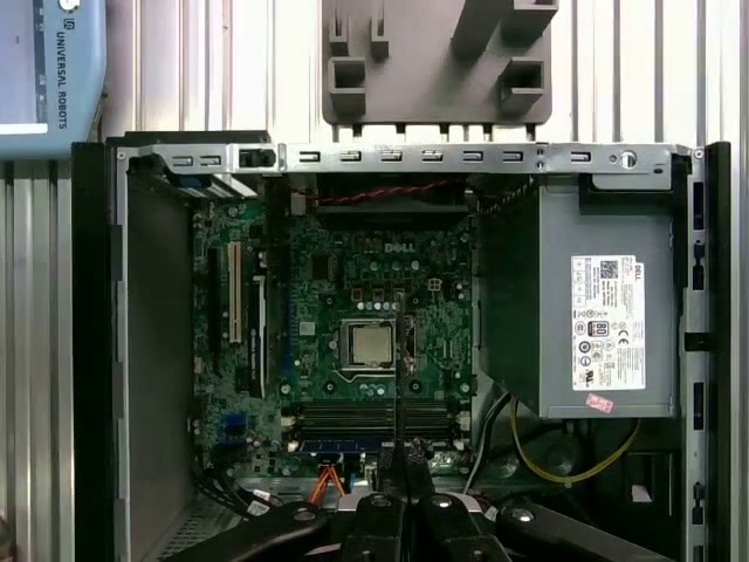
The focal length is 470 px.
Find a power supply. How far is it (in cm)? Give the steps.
Location: (585, 305)
Edges: (578, 185), (581, 417)
Apparent size = √((581 - 578)² + (417 - 185)²) = 232 px
Real size ≈ 13.3 cm
Distance = focal length × real size / apparent size = 470 × 13.3 / 232 = 26.9 cm
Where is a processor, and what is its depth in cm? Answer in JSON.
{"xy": [369, 344], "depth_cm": 40.1}
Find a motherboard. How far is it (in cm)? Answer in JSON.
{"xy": [341, 269], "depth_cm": 40.5}
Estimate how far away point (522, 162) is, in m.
0.251
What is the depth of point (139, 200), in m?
0.283
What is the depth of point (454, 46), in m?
0.412
